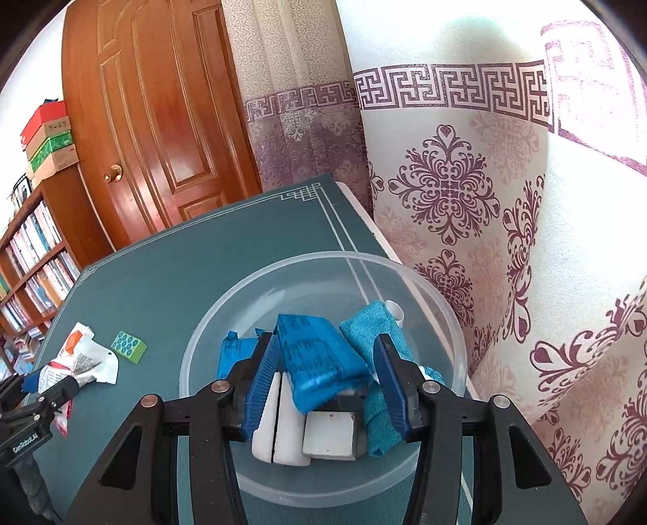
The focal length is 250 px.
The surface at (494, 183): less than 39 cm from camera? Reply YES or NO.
YES.

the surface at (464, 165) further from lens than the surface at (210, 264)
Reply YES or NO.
NO.

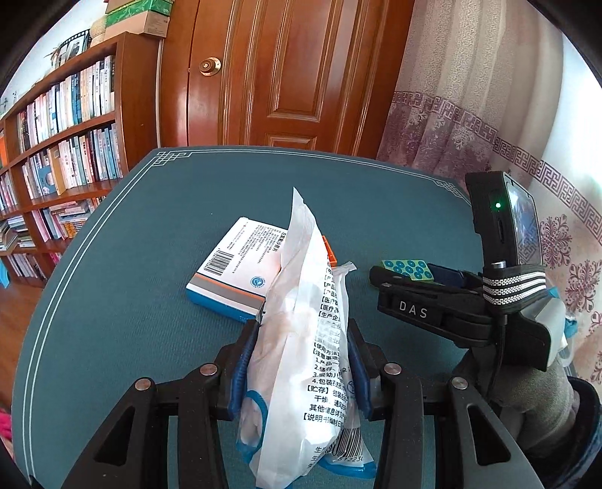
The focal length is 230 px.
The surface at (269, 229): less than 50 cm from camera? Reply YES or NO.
YES.

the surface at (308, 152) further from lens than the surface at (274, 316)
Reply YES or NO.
YES.

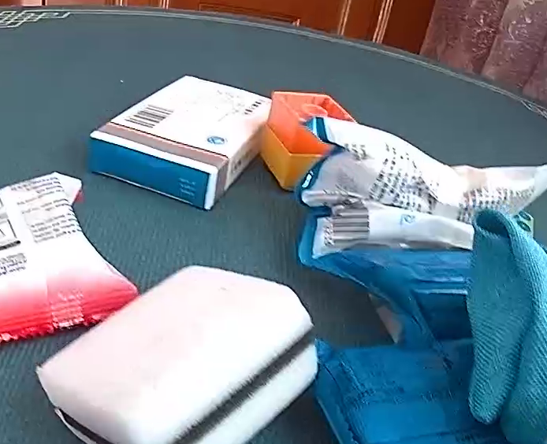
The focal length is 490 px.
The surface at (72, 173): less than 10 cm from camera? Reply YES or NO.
NO.

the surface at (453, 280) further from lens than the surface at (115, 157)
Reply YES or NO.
NO.

